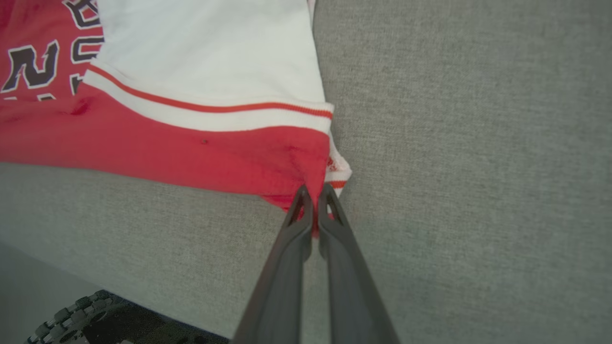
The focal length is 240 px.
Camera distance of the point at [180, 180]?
0.144 meters
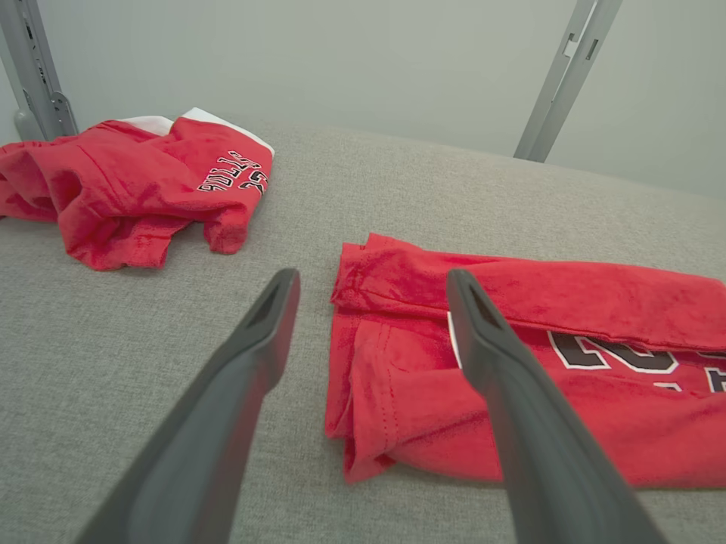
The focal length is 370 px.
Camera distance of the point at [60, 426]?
0.169 meters
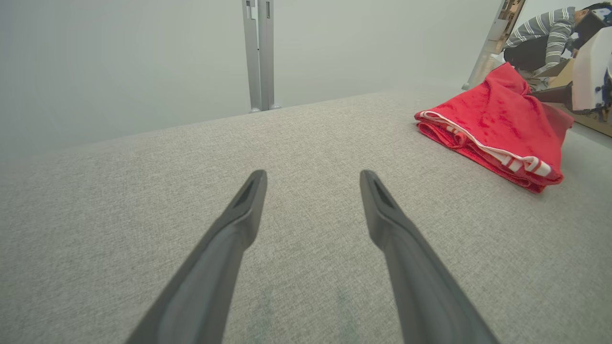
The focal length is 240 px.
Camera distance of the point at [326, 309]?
0.141 meters
